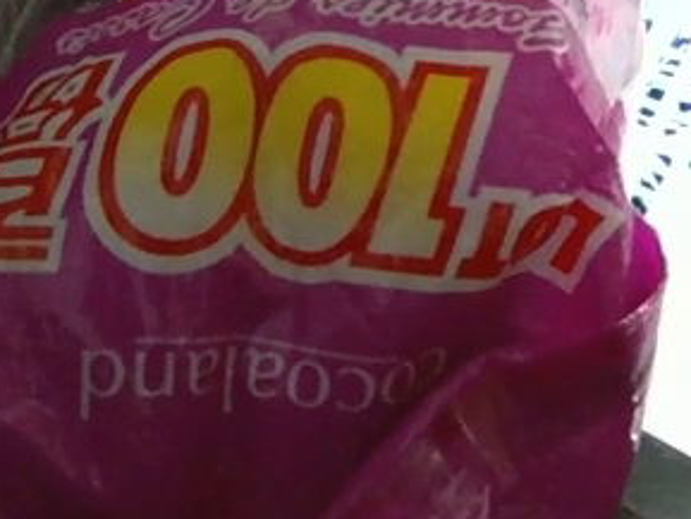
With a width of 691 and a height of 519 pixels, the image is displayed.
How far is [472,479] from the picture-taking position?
7.6 centimetres

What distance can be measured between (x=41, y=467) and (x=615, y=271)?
4.6 cm

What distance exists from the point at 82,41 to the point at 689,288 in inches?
28.75

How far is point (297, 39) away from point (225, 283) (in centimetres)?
2.2

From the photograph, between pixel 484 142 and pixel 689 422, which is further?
pixel 689 422

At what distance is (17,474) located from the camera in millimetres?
76

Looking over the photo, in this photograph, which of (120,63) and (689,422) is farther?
(689,422)

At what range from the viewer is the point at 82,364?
3.09 inches

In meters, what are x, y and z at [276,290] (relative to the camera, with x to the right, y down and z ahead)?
(-0.005, 0.002, 0.080)

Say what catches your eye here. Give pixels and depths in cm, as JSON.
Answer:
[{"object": "bag", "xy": [290, 237], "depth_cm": 8.1}]

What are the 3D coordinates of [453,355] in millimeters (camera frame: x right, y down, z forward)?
(8, 7, 79)

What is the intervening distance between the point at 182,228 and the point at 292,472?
0.068 feet

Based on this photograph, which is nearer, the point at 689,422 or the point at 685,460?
the point at 685,460

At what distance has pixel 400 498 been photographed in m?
0.074

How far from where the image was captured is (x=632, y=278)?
8.2cm

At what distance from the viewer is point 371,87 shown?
0.276 ft

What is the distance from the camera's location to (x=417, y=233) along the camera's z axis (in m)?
0.081

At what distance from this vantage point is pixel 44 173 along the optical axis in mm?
85
